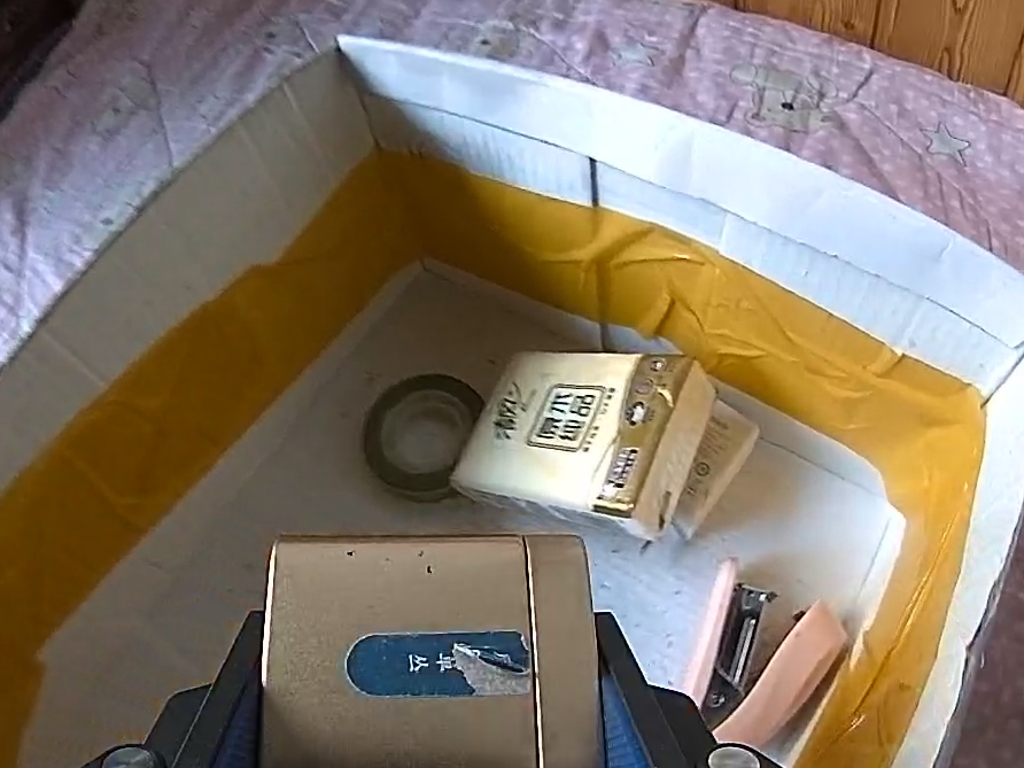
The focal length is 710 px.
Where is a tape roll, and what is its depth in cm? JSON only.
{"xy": [425, 432], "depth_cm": 26.0}
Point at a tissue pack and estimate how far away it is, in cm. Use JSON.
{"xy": [580, 437], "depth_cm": 20.6}
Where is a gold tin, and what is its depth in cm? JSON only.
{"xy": [425, 679], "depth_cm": 10.0}
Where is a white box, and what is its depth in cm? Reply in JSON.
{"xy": [775, 208], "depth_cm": 15.0}
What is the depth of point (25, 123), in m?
0.452
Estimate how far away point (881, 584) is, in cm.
19.0
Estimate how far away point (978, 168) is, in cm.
26.1
